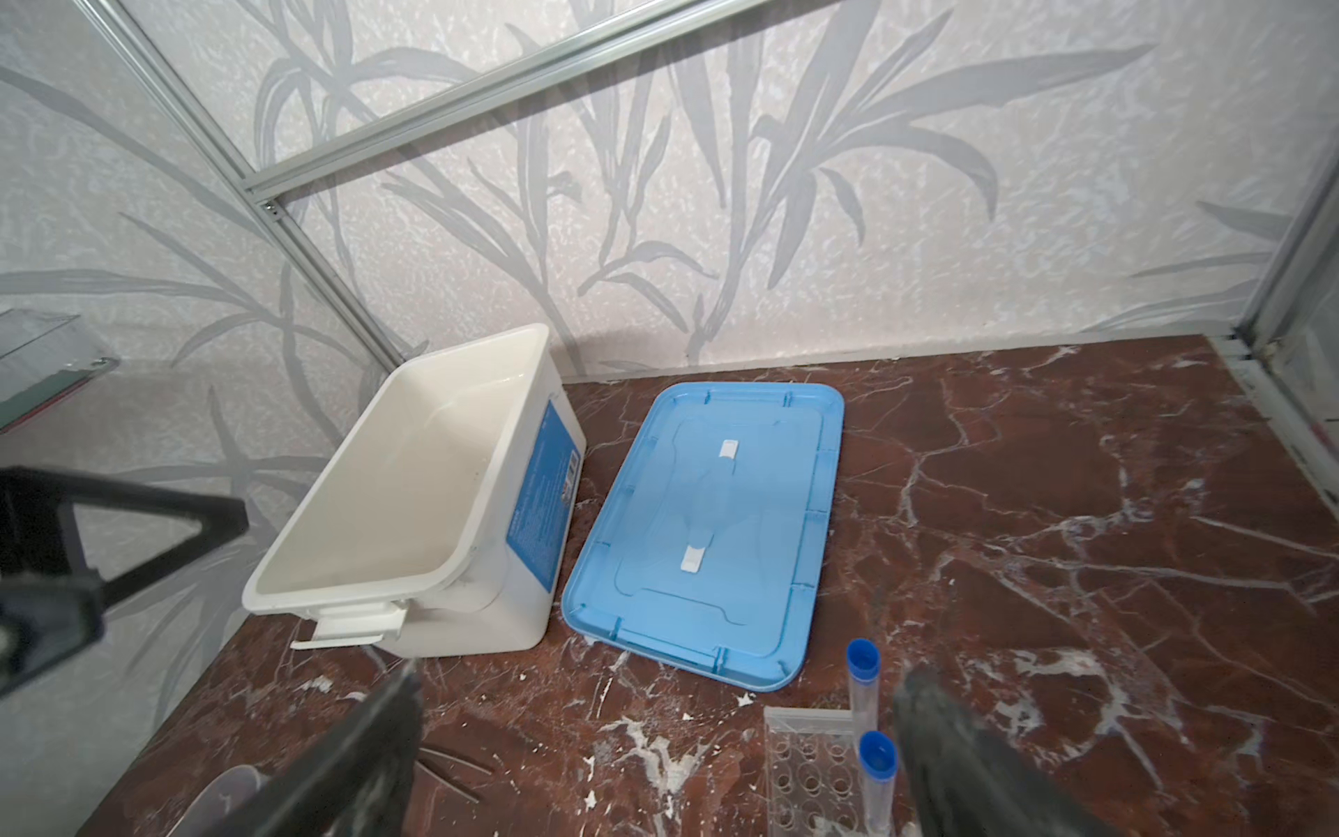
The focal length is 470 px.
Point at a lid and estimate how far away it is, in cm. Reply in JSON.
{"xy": [694, 577], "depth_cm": 46.8}
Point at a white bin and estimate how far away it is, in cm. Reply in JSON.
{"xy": [429, 466], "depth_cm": 62.9}
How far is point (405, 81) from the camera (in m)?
0.56
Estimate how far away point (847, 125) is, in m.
0.47
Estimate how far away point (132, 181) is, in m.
0.62
